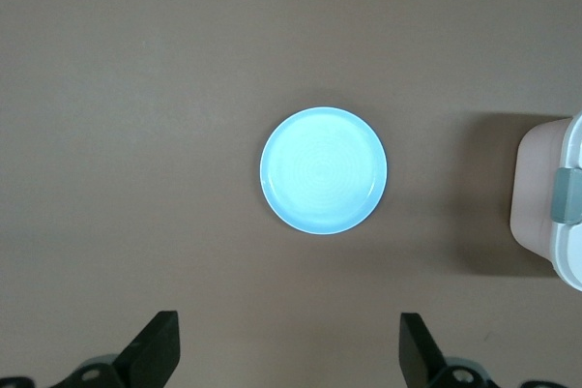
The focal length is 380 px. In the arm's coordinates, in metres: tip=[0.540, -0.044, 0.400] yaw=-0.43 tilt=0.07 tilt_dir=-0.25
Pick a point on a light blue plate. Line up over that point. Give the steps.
Light blue plate: pixel (323, 164)
Where the gripper would land: (287, 214)
Offset right in the image ≈ 0.056 m
Offset up in the image ≈ 0.073 m
Image right, in the arm's axes = (cos(yaw), sin(yaw)) = (cos(-0.43), sin(-0.43)) = (0.909, -0.417)
Image up, in the arm's axes = (-sin(yaw), cos(yaw)) = (0.417, 0.909)
Move = offset right × image right + offset up × image up = 0.056 × (0.909, -0.417) + 0.073 × (0.417, 0.909) = (0.081, 0.043) m
Goal = tip + move = (0.540, -0.044) + (0.081, 0.043) = (0.621, -0.001) m
Distance to move = √(0.081² + 0.043²) = 0.092 m
Lined up already (within 0.02 m)? 0.092 ≥ 0.02, so no
